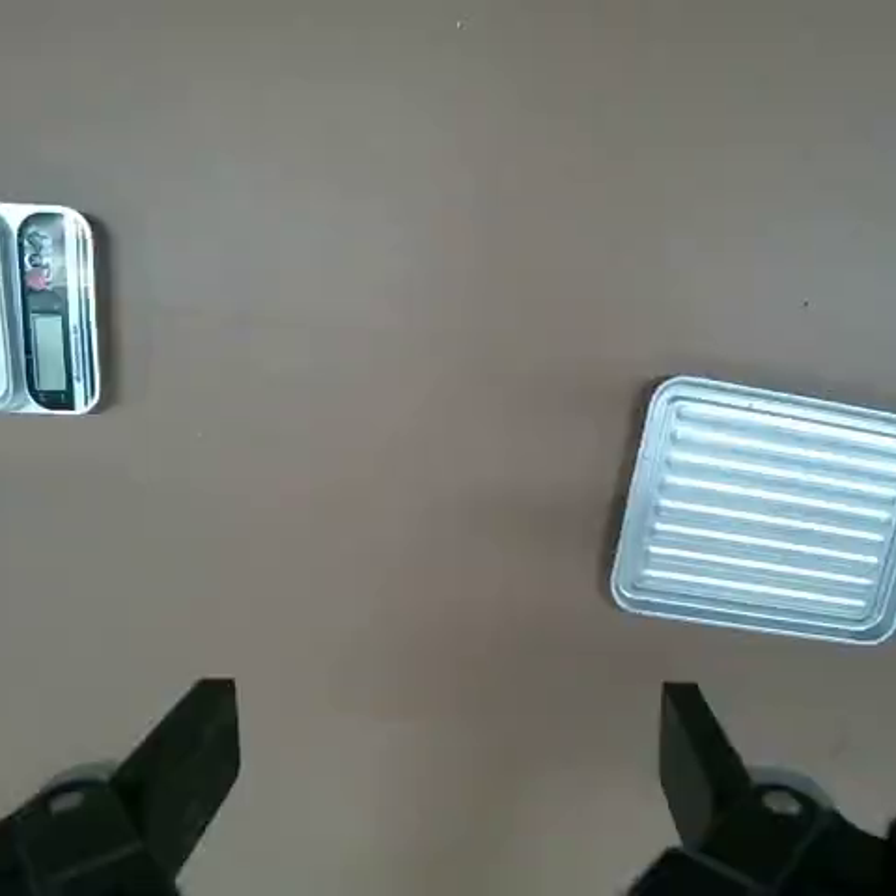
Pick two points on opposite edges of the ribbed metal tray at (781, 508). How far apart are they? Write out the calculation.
Physical size ≈ 20.0 cm
Edge pixels: (759, 630), (801, 397)
Size in pixels = √((801 - 759)² + (630 - 397)²) = 237 px
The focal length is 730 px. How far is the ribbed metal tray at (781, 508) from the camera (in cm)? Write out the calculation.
Distance = focal length · physical size / size in pixels = 730 · 20.0 / 237 = 61.6 cm
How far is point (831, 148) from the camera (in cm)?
54.9
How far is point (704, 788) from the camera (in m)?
0.107
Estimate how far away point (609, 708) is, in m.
0.629
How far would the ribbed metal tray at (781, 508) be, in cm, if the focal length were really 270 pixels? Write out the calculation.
Distance = focal length · physical size / size in pixels = 270 · 20.0 / 237 = 22.8 cm
